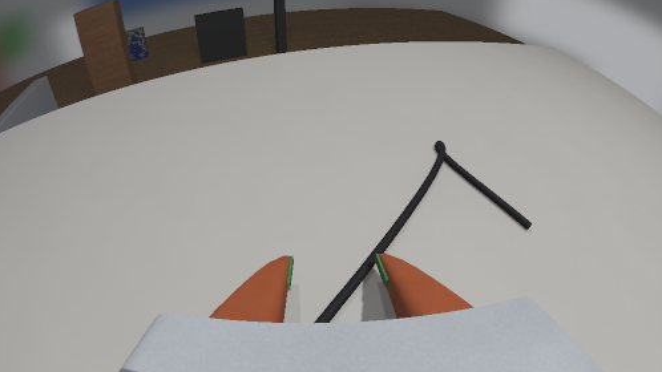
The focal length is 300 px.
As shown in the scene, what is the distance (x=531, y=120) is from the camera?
0.315 m

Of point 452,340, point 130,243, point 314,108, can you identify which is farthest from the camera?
point 314,108

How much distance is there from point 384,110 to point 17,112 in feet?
3.998

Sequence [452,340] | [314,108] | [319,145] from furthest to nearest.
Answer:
[314,108] → [319,145] → [452,340]

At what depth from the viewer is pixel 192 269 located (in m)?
0.160

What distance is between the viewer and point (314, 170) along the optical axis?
9.08 inches

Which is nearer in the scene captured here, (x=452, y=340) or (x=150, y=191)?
(x=452, y=340)

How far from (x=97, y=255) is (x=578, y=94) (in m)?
0.717

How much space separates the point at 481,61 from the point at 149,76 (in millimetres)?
2497

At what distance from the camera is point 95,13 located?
3.132 feet

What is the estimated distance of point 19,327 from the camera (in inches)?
4.03

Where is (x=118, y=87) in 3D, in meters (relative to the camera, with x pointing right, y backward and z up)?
(-1.132, -1.255, 0.517)

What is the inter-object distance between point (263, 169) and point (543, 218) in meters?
0.227

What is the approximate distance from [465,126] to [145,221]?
1.007 ft

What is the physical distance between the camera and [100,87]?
1199 mm

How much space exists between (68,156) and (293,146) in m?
0.252

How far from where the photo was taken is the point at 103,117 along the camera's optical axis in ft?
0.962

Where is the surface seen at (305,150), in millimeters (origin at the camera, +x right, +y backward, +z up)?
(-22, -249, 30)

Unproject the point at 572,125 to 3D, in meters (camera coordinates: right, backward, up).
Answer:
(0.338, -0.318, 0.077)

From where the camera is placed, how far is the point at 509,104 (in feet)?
1.127

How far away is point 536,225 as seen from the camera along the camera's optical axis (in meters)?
0.192

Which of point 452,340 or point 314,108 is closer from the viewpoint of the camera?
point 452,340
